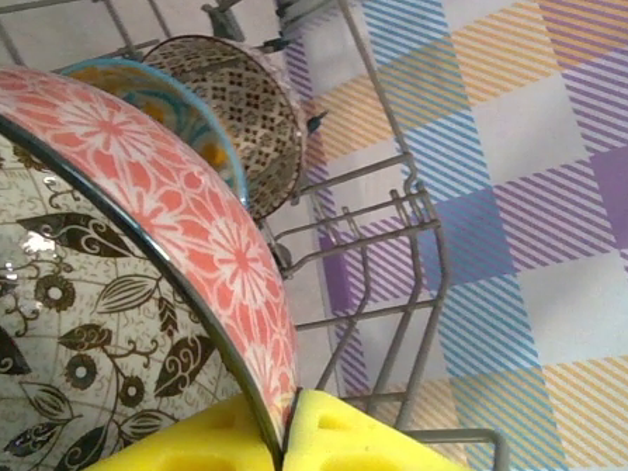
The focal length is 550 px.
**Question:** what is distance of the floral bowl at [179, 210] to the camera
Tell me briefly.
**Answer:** Relative to the camera, the floral bowl at [179, 210] sits at a depth of 7.5 cm.

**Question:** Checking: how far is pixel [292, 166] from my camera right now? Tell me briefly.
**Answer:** Along the camera's viewing axis, pixel [292, 166] is 30.2 cm out.

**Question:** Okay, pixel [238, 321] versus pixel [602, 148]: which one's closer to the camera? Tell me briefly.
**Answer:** In the depth comparison of pixel [238, 321] and pixel [602, 148], the closer one is pixel [238, 321].

